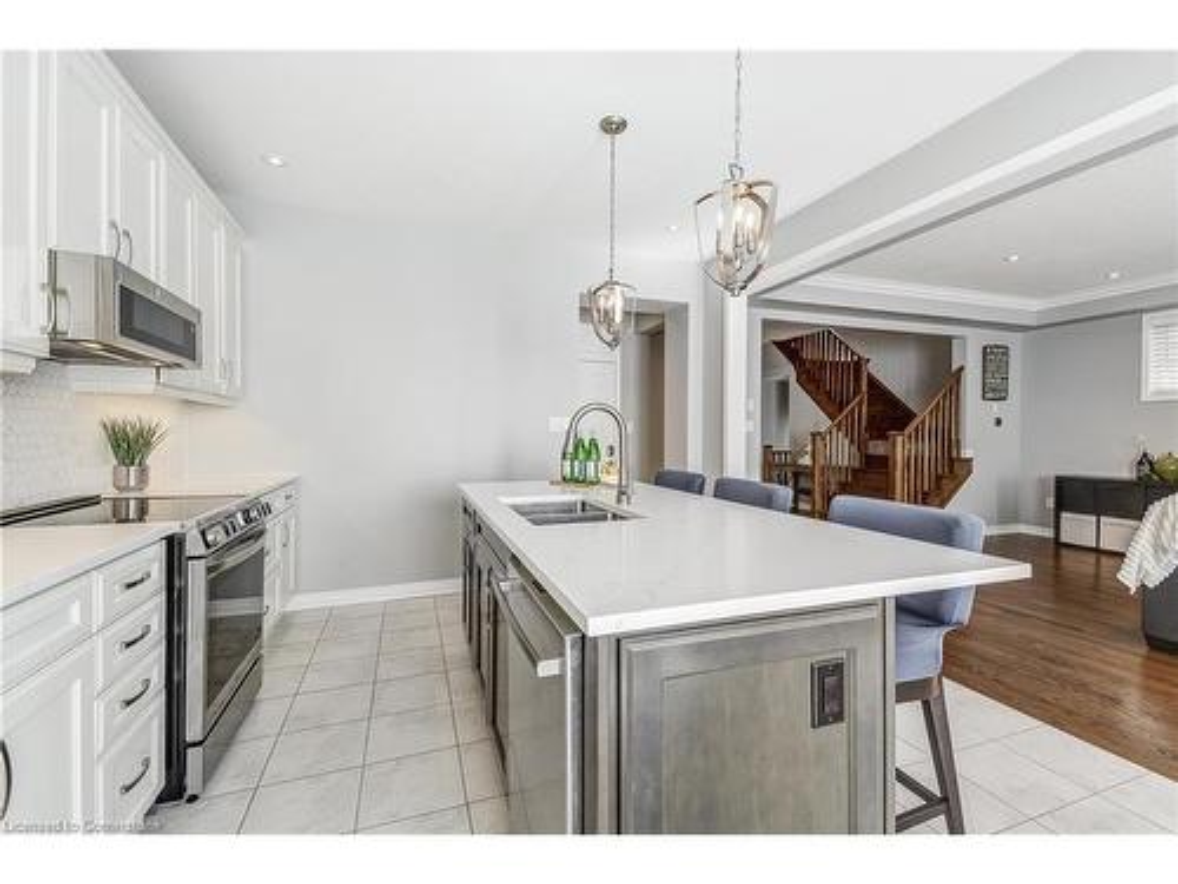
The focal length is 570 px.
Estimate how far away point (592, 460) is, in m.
2.811
